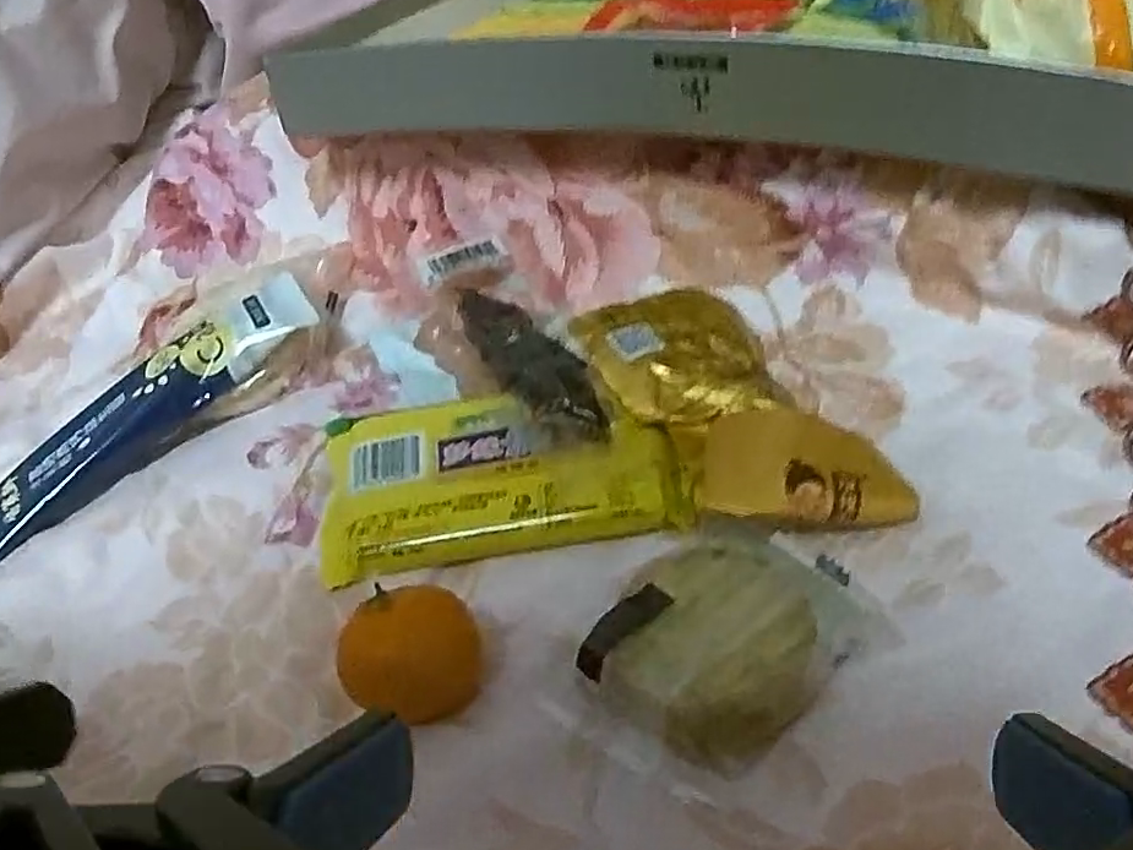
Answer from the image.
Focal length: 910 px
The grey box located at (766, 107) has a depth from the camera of 25.2 cm.
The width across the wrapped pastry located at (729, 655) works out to 5.1 cm.
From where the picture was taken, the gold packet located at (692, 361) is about 26.1 cm away.
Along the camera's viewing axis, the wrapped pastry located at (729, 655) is 19.9 cm out.
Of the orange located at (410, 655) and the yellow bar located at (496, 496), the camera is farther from the yellow bar.
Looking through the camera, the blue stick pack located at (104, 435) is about 27.2 cm away.
